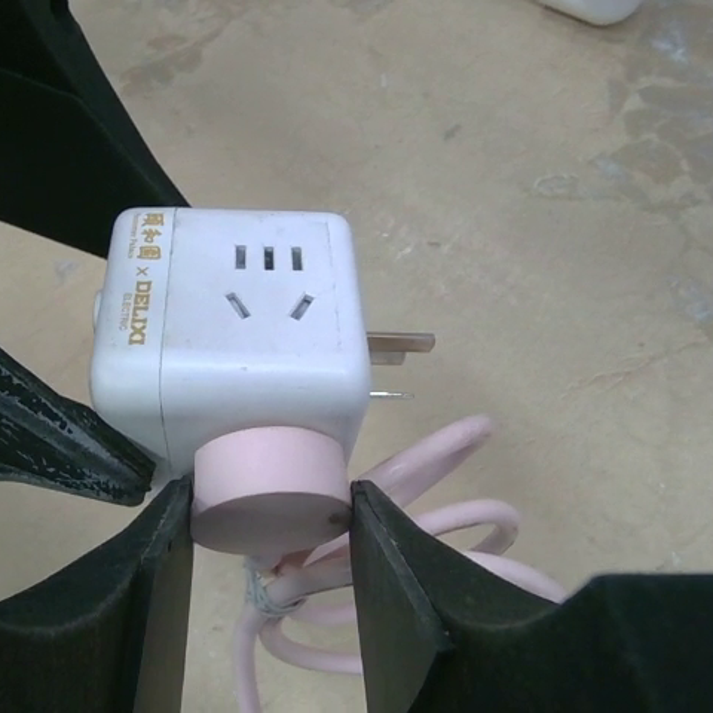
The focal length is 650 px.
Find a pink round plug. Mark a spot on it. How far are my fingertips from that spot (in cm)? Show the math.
Where the fingertips would meet: pixel (275, 480), depth ≈ 14.8 cm
Pink round plug: pixel (269, 471), depth ≈ 12.7 cm
Forward = object depth - fingertip depth = 12.7 - 14.8 = -2.1 cm
Right of the fingertips ≈ -0.1 cm
Down from the fingertips ≈ -0.5 cm
Straight-line distance = sqrt(forward^2 + right^2 + down^2) = sqrt((-2.1)^2 + (-0.1)^2 + (-0.5)^2) = 2.2 cm
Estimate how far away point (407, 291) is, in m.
0.314
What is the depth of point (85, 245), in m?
0.182
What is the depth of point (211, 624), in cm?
29.8
